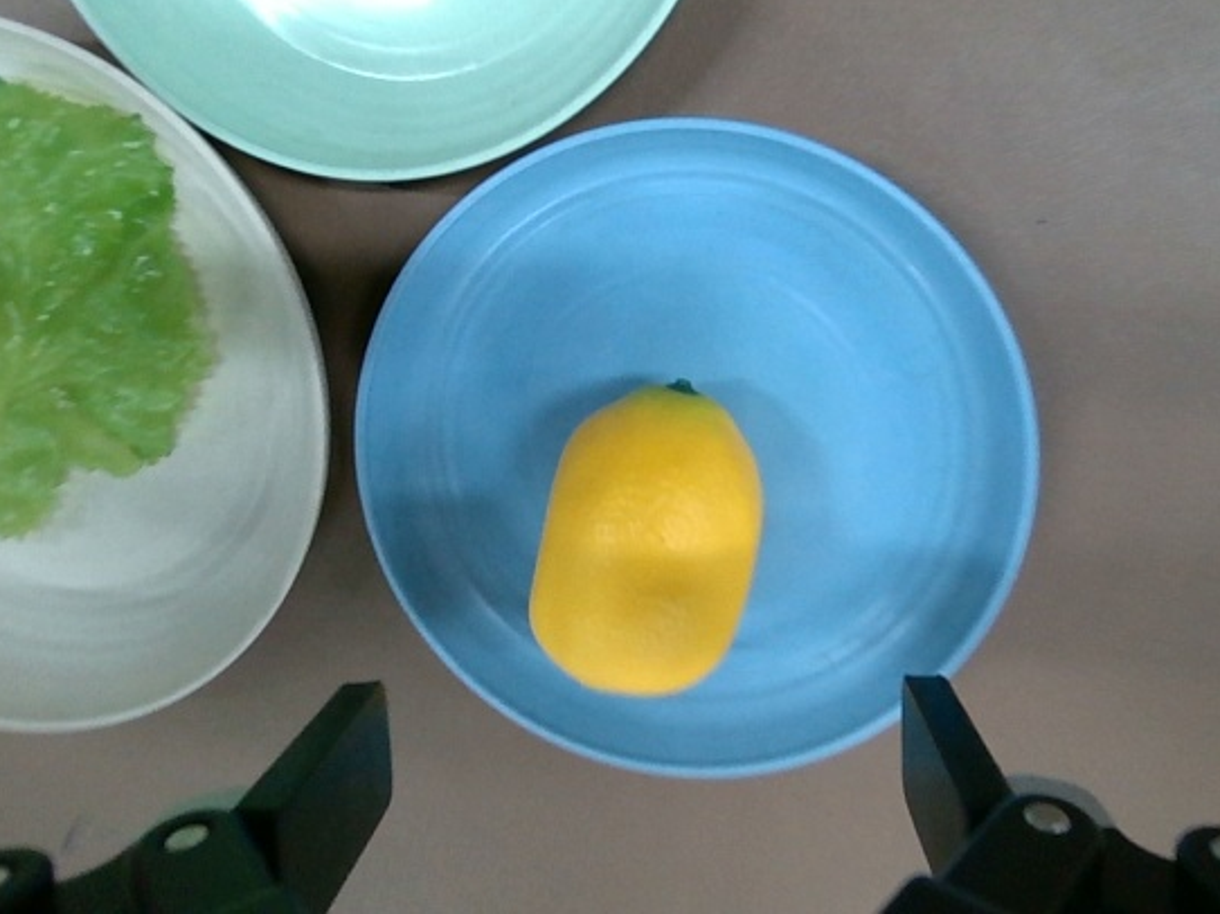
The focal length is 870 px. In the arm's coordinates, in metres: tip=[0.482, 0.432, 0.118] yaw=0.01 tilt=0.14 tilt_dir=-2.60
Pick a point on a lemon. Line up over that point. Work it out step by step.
Lemon: at (656, 503)
Going straight down, the gripper lands at: (684, 575)
Gap right in the picture ≈ -0.007 m
Gap up in the picture ≈ 0.018 m
Picture right, in the arm's axes = (cos(yaw), sin(yaw)) = (cos(0.01), sin(0.01)) = (1.000, 0.010)
Picture up, in the arm's axes = (-sin(yaw), cos(yaw)) = (-0.010, 1.000)
Move = gap right × picture right + gap up × picture up = -0.007 × (1.000, 0.010) + 0.018 × (-0.010, 1.000) = (-0.007, 0.018) m
Target = tip + move = (0.482, 0.432) + (-0.007, 0.018) = (0.475, 0.450) m
Distance to move = √((-0.007)² + 0.018²) = 0.019 m
Lined up already (within 0.02 m)? 0.019 < 0.02, so yes
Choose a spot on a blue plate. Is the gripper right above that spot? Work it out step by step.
Blue plate: at (734, 260)
Going straight down, the gripper lands at: (684, 575)
Gap right in the picture ≈ 0.010 m
Gap up in the picture ≈ 0.076 m
Picture right, in the arm's axes = (cos(yaw), sin(yaw)) = (cos(0.01), sin(0.01)) = (1.000, 0.010)
Picture up, in the arm's axes = (-sin(yaw), cos(yaw)) = (-0.010, 1.000)
Move = gap right × picture right + gap up × picture up = 0.010 × (1.000, 0.010) + 0.076 × (-0.010, 1.000) = (0.009, 0.076) m
Target = tip + move = (0.482, 0.432) + (0.009, 0.076) = (0.491, 0.508) m
Distance to move = √(0.009² + 0.076²) = 0.077 m
Lined up (within 0.02 m)? 0.077 ≥ 0.02, so no
